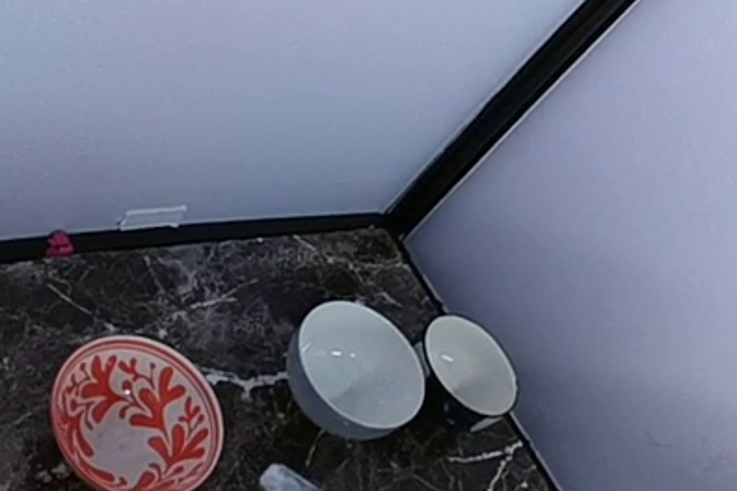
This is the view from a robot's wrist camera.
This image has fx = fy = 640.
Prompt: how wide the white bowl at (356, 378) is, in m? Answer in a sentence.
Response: The real-world width of the white bowl at (356, 378) is close to 0.11 m.

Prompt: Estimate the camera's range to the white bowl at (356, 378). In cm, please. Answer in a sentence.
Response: Seen from the camera, the white bowl at (356, 378) lies at a depth of 55 cm.

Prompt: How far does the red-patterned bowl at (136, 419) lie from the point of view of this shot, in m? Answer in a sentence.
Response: Seen from the camera, the red-patterned bowl at (136, 419) lies at a depth of 0.41 m.

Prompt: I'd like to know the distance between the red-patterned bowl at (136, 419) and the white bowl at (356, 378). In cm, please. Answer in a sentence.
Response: The straight-line distance between the red-patterned bowl at (136, 419) and the white bowl at (356, 378) is 20 cm.

